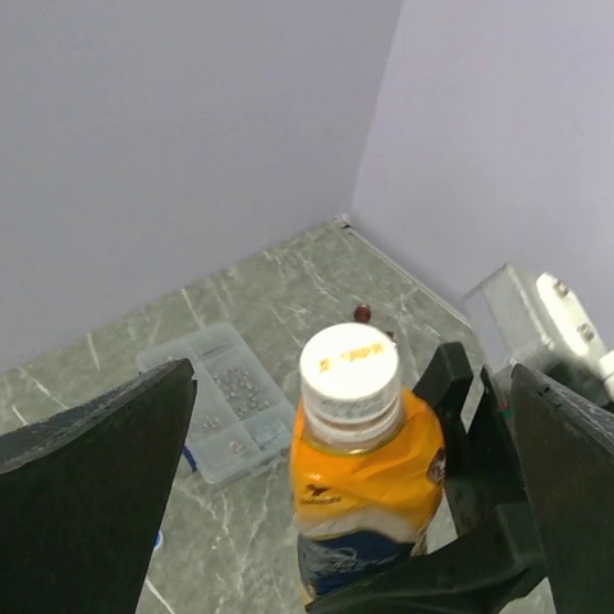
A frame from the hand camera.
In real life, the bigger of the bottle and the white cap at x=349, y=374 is the bottle.
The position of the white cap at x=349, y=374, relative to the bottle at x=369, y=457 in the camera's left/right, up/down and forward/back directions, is 5 mm to the left, 28 mm up and 14 mm back.
